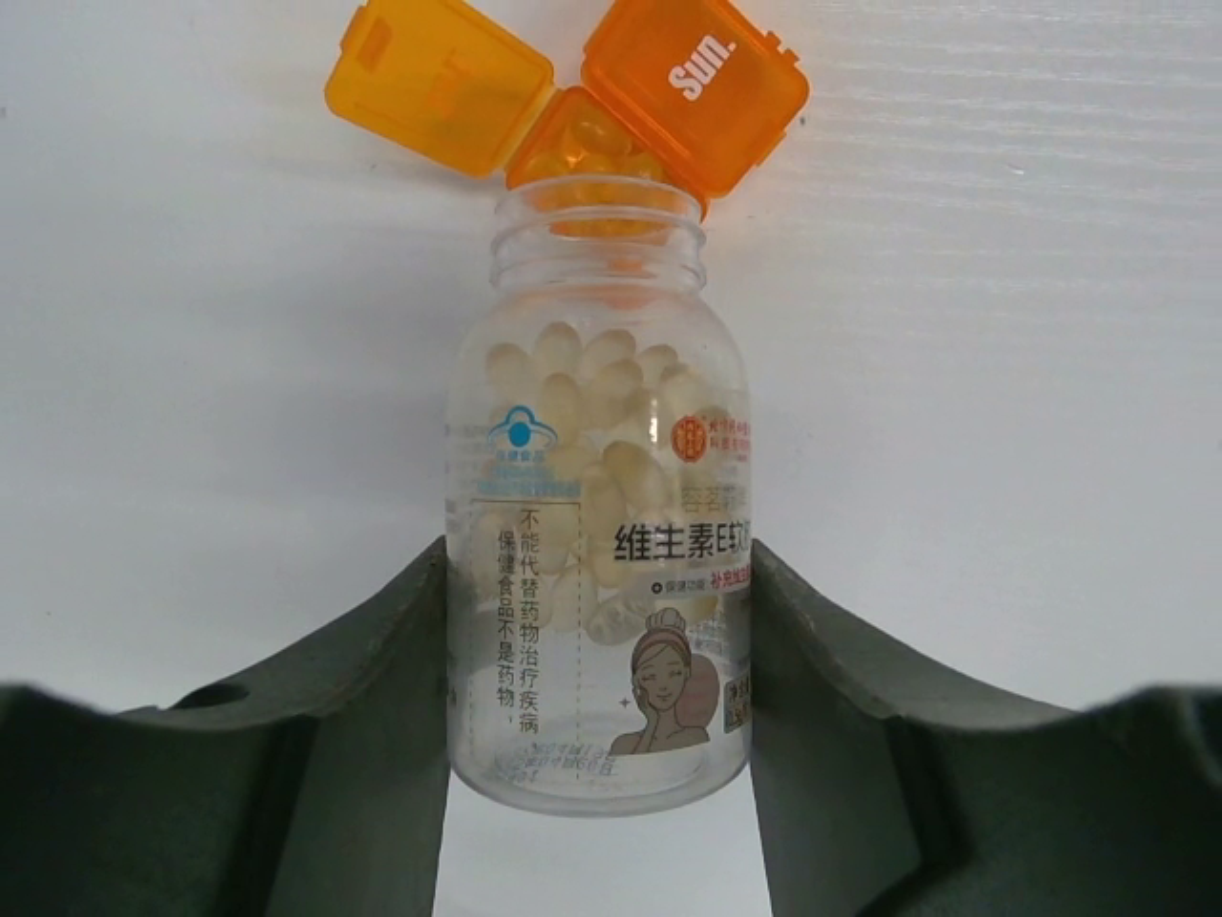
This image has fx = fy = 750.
I'd like to know the width of the vial.

4.8 cm

How long is the vial please?

9.3 cm

Measure the vial at (600, 411) to the lid at (430, 75), straight line.

7.5 cm

